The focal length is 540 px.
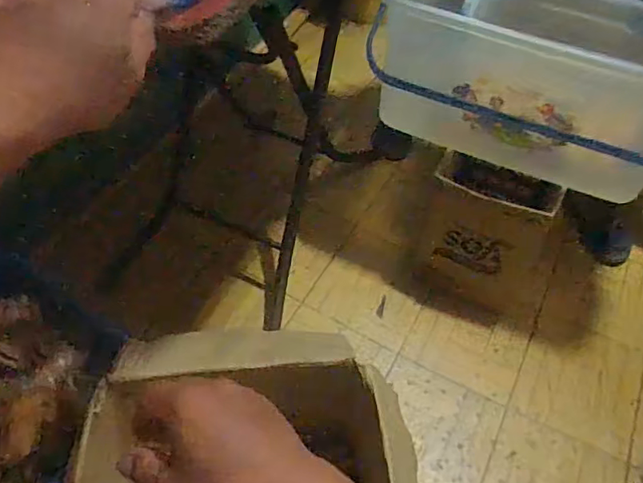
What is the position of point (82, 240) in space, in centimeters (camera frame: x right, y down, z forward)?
(-41.4, -0.4, 95.9)

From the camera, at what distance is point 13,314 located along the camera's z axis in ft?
2.953

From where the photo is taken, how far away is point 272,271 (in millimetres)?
1045

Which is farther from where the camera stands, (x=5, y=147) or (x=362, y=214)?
(x=362, y=214)

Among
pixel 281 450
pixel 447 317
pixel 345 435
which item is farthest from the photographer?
pixel 447 317

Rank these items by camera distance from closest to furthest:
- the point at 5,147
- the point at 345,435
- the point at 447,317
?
the point at 5,147 < the point at 345,435 < the point at 447,317

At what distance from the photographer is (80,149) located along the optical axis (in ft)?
3.096

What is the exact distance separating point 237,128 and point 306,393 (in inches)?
22.03

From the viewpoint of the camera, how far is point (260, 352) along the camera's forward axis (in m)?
0.732

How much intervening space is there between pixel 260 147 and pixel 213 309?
0.318 metres

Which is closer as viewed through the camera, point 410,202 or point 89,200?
point 89,200

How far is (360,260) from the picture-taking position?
109.0cm

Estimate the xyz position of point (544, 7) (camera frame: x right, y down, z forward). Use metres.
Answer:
(0.378, -0.397, 0.891)

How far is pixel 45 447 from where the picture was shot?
74.9 centimetres

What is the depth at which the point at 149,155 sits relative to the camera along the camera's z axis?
997 mm

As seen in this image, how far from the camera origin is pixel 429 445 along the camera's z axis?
0.887 metres

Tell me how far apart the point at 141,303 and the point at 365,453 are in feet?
1.795

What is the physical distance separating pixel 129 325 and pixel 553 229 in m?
0.791

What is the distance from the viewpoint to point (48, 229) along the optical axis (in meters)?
0.931

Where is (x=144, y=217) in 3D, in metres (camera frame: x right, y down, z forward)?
(-0.323, -0.046, 1.004)

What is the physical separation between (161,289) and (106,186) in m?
0.207

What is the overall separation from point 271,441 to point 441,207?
703mm

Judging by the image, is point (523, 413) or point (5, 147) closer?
point (5, 147)
